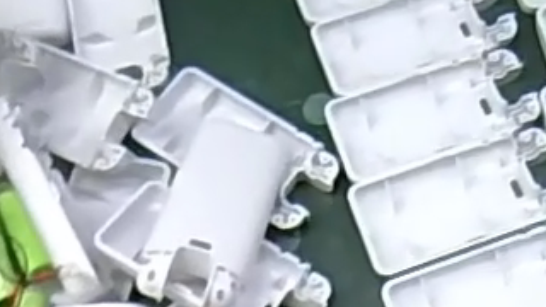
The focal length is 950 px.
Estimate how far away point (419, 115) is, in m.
0.441
